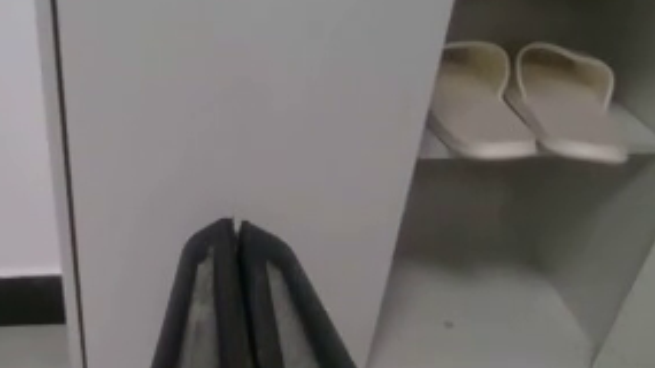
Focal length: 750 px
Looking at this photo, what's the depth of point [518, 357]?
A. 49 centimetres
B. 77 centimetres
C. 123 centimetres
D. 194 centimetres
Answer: B.
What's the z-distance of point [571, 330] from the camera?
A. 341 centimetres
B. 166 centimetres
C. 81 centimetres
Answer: C.
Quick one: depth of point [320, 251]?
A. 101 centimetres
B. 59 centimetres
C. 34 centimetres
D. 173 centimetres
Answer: B.
